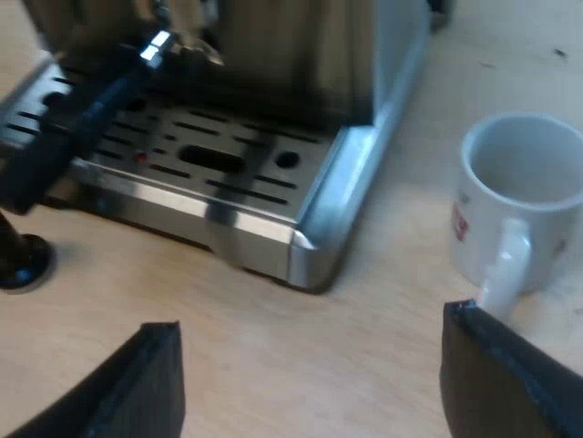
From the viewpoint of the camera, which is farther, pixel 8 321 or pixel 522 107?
pixel 522 107

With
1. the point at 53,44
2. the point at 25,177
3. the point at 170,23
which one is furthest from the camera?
the point at 53,44

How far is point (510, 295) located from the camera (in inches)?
13.00

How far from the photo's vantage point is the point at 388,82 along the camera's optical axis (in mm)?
445

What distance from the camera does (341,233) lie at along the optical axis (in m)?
0.393

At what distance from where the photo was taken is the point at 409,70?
490 mm

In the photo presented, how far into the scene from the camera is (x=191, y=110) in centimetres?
45.6

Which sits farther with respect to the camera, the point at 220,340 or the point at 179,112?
the point at 179,112

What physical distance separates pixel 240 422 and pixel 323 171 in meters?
0.180

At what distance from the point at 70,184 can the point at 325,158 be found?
20.1cm

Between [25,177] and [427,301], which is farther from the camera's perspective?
[427,301]

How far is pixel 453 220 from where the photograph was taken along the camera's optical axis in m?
0.386

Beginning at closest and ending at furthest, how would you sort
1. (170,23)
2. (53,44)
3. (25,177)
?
1. (25,177)
2. (170,23)
3. (53,44)

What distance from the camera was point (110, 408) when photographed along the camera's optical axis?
8.2 cm

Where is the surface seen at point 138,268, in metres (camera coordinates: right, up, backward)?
(-0.125, -0.031, -0.433)

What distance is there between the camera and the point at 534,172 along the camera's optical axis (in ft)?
1.281

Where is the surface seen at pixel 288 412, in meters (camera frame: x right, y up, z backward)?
(-0.007, -0.117, -0.356)

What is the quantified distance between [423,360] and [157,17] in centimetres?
27.5

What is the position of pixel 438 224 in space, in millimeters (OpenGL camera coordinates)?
(109, 4, -436)

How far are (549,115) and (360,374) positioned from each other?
0.300 meters

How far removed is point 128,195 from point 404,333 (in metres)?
0.224

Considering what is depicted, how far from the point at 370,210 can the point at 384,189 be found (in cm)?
2.6

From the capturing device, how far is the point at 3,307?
42.2 cm
